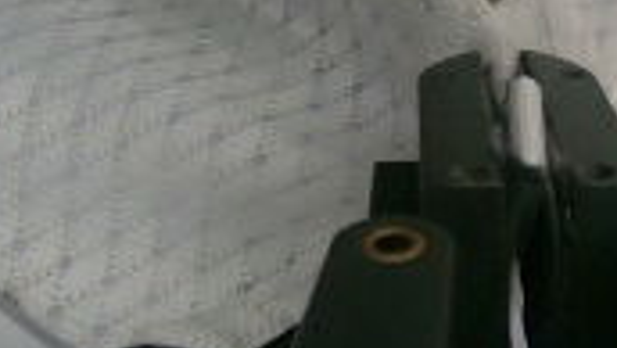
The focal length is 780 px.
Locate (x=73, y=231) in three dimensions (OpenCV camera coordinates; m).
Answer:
(-0.029, 0.007, 0.108)

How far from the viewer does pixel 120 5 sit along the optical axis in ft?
0.398

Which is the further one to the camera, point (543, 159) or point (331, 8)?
point (331, 8)

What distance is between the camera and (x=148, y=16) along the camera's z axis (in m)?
0.121

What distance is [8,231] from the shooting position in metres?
0.107

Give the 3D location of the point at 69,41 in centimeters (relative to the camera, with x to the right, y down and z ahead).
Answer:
(-3.4, -1.9, 11.7)

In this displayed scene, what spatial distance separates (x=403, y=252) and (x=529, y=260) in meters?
0.020

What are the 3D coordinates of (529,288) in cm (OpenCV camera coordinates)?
(2.3, 1.2, 8.1)

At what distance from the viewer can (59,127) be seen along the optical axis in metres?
0.111

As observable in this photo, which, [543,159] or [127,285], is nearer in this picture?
[543,159]

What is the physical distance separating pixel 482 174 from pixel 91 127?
0.060 metres

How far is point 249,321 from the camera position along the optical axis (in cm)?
10.5

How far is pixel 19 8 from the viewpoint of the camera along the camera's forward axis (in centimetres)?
11.9

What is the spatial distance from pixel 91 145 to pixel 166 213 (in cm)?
1.4

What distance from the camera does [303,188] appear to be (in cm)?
11.1

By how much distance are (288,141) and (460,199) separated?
0.045m

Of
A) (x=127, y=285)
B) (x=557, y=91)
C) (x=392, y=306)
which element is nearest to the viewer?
(x=392, y=306)

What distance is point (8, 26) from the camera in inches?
4.61

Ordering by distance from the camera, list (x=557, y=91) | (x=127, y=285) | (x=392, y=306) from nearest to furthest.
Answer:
(x=392, y=306) < (x=557, y=91) < (x=127, y=285)

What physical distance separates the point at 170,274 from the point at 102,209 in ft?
0.041

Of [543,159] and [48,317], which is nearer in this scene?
[543,159]

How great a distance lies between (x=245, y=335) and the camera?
0.104 m
